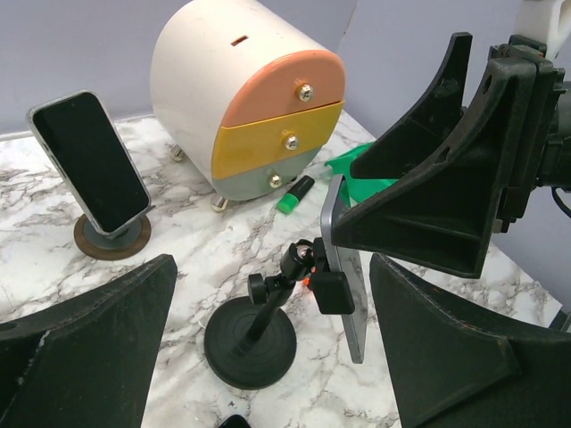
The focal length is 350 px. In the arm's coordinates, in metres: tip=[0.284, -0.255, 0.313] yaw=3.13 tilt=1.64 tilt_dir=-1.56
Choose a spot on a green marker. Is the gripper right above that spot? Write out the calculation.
Green marker: pixel (292, 198)
Where the gripper would land: below the image
Gap right in the image ≈ 0.091 m
Gap up in the image ≈ 0.342 m
Image right, in the arm's axes = (cos(yaw), sin(yaw)) = (cos(3.13), sin(3.13)) = (-1.000, 0.012)
Image up, in the arm's axes = (-sin(yaw), cos(yaw)) = (-0.012, -1.000)
Move = gap right × image right + gap up × image up = 0.091 × (-1.000, 0.012) + 0.342 × (-0.012, -1.000) = (-0.095, -0.341) m
Target = tip + move = (0.284, -0.255) + (-0.095, -0.341) = (0.189, -0.596) m
Distance to move = √((-0.095)² + (-0.341)²) = 0.354 m
Lined up (within 0.02 m)? 0.354 ≥ 0.02, so no
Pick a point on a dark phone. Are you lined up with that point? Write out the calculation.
Dark phone: pixel (78, 135)
Where the gripper would land: below the image
Gap right in the image ≈ -0.181 m
Gap up in the image ≈ 0.219 m
Image right, in the arm's axes = (cos(yaw), sin(yaw)) = (cos(3.13), sin(3.13)) = (-1.000, 0.012)
Image up, in the arm's axes = (-sin(yaw), cos(yaw)) = (-0.012, -1.000)
Move = gap right × image right + gap up × image up = -0.181 × (-1.000, 0.012) + 0.219 × (-0.012, -1.000) = (0.178, -0.221) m
Target = tip + move = (0.284, -0.255) + (0.178, -0.221) = (0.462, -0.476) m
Distance to move = √(0.178² + (-0.221)²) = 0.284 m
Lined up (within 0.02 m)? 0.284 ≥ 0.02, so no
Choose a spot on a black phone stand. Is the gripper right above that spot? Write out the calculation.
Black phone stand: pixel (94, 244)
Where the gripper would land: below the image
Gap right in the image ≈ -0.167 m
Gap up in the image ≈ 0.191 m
Image right, in the arm's axes = (cos(yaw), sin(yaw)) = (cos(3.13), sin(3.13)) = (-1.000, 0.012)
Image up, in the arm's axes = (-sin(yaw), cos(yaw)) = (-0.012, -1.000)
Move = gap right × image right + gap up × image up = -0.167 × (-1.000, 0.012) + 0.191 × (-0.012, -1.000) = (0.165, -0.193) m
Target = tip + move = (0.284, -0.255) + (0.165, -0.193) = (0.449, -0.448) m
Distance to move = √(0.165² + (-0.193)²) = 0.254 m
Lined up (within 0.02 m)? 0.254 ≥ 0.02, so no
